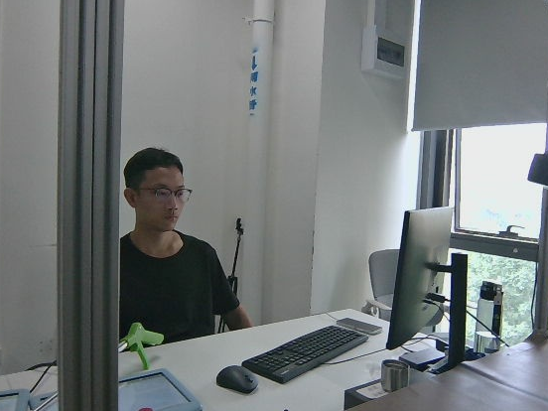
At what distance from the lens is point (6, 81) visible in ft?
7.20

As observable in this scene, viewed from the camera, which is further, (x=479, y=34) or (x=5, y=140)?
(x=479, y=34)

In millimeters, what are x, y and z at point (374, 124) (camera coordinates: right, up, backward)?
(585, 470, -2683)

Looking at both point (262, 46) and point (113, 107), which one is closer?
point (113, 107)

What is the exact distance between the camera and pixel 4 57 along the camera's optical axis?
85.94 inches

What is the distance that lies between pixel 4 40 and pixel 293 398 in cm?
212.1

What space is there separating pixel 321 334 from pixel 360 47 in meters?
1.72

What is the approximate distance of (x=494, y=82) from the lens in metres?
2.43

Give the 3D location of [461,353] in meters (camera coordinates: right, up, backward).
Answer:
(0.480, -0.381, -1.181)

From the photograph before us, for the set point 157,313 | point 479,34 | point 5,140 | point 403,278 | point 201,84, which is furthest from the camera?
point 201,84

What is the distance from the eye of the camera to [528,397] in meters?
0.89

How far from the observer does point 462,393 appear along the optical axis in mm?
898

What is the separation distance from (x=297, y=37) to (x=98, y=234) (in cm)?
223.8

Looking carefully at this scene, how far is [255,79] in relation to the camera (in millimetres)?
2601

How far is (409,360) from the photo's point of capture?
1.25 metres

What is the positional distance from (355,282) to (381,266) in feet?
0.62

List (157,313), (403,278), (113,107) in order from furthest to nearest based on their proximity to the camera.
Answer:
1. (157,313)
2. (403,278)
3. (113,107)

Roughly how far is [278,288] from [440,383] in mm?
1770

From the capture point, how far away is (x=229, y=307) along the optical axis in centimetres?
166.3

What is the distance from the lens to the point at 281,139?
2.62 metres

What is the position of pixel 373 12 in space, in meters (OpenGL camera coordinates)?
(0.546, 1.058, -2.536)

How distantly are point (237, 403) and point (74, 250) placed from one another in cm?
67.3

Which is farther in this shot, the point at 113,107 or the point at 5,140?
the point at 5,140
